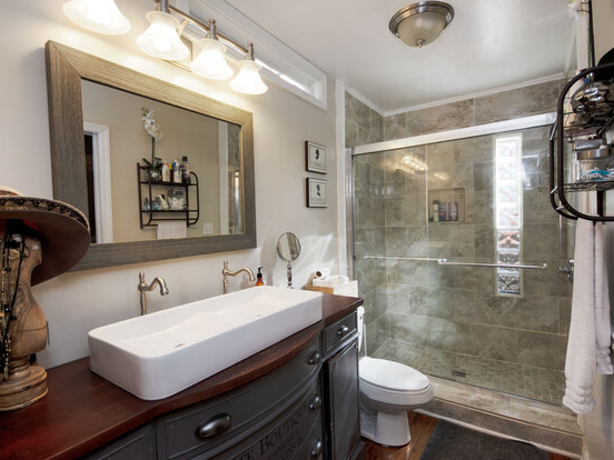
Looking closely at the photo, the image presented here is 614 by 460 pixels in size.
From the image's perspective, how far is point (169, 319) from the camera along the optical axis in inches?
47.9

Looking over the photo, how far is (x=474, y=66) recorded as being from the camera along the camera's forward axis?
2.40 metres

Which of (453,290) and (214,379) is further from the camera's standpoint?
(453,290)

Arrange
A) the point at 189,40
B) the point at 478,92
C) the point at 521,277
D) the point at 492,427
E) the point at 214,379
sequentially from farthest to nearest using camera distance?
the point at 478,92
the point at 521,277
the point at 492,427
the point at 189,40
the point at 214,379

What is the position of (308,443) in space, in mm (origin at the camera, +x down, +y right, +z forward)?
(832, 7, 1256)

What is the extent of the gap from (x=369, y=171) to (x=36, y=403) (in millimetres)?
2530

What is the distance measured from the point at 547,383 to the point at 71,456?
2.81m

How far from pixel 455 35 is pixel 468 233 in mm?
1448

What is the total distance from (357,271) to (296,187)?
992 mm

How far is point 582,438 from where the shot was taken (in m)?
1.80

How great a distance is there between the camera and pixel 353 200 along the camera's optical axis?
8.85 feet

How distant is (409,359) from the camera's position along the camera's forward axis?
2.79 metres

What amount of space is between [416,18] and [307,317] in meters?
1.66

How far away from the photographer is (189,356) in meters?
0.85

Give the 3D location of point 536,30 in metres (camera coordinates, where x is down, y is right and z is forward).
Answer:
(-1.21, 1.39, 1.97)

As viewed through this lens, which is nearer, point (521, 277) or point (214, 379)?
point (214, 379)

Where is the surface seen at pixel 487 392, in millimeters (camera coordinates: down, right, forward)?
(1163, 1290, 2296)

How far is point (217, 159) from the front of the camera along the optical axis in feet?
5.33

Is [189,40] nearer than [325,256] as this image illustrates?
Yes

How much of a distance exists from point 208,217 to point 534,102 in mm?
2793

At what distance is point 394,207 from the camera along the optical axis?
301 centimetres

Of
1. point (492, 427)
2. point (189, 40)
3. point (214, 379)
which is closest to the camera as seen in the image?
point (214, 379)

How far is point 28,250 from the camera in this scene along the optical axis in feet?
2.62
